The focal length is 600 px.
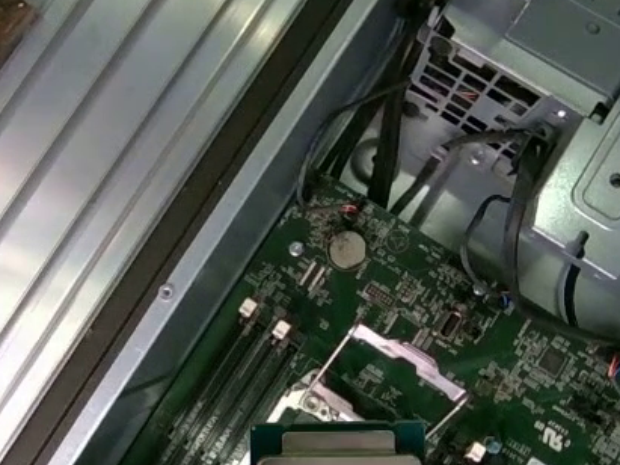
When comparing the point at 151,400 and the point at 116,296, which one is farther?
the point at 151,400

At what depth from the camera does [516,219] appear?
257 mm

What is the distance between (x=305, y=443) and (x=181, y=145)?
0.248 m

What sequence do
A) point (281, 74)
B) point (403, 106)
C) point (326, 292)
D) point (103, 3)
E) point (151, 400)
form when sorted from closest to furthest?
point (281, 74) → point (151, 400) → point (326, 292) → point (403, 106) → point (103, 3)

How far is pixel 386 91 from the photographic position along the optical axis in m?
0.321

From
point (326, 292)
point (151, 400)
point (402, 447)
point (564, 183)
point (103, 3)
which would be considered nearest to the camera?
point (402, 447)

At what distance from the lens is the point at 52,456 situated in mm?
171

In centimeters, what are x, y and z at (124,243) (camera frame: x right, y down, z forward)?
(-11.2, 0.7, 35.8)

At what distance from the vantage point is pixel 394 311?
1.059 ft

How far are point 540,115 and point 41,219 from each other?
284 millimetres

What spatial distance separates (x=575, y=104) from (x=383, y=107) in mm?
120

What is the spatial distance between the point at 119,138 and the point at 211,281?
13.8 cm

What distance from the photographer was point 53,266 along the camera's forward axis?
1.165 feet

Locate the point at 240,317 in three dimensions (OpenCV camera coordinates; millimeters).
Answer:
(-37, 45, 316)

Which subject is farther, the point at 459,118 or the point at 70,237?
the point at 70,237

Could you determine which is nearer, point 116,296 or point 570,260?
point 116,296

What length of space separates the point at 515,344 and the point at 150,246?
219mm

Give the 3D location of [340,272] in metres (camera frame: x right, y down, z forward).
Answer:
(0.016, 0.022, 0.326)

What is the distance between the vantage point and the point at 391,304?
0.323 m

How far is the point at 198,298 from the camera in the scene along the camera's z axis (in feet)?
0.877

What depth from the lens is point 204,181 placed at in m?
0.180

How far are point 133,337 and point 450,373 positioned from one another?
19.6 cm

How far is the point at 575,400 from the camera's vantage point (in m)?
0.315
